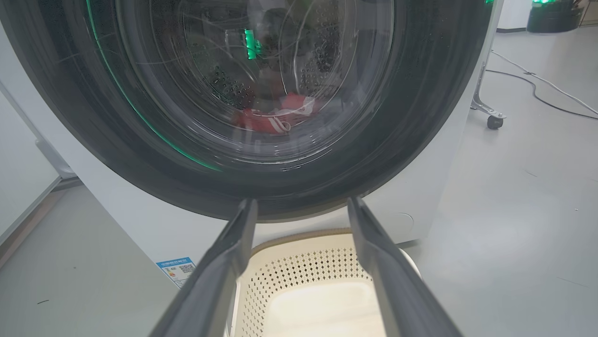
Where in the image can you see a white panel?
(19, 187)

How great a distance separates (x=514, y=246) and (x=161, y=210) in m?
0.82

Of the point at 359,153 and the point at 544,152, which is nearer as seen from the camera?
the point at 359,153

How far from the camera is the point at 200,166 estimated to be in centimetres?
33.8

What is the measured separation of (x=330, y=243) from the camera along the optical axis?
1.458 ft

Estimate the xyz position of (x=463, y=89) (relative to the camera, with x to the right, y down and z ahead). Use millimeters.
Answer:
(201, -97, 279)

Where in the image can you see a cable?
(551, 84)

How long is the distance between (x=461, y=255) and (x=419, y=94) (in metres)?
0.47

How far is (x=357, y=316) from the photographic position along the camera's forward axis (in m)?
0.41

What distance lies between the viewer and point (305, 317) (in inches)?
16.38

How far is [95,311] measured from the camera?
397 millimetres

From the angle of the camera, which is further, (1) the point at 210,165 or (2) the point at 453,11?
(1) the point at 210,165

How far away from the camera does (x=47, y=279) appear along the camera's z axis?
0.43 metres

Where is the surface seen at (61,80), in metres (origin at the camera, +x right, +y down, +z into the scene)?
(-0.225, -0.084, 0.209)

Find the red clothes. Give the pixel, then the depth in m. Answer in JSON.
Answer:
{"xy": [275, 117], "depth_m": 0.363}

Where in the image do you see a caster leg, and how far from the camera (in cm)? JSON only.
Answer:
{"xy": [493, 121], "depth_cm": 91.8}

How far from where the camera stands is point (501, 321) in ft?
1.40

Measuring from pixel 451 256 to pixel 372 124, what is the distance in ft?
1.46

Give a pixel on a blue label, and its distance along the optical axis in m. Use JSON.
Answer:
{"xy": [177, 269], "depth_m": 0.451}

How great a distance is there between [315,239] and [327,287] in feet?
0.37

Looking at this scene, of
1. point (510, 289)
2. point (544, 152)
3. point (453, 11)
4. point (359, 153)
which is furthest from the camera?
point (544, 152)

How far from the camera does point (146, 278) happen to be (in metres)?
0.46

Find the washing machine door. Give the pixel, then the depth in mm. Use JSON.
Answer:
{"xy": [421, 140], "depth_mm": 316}
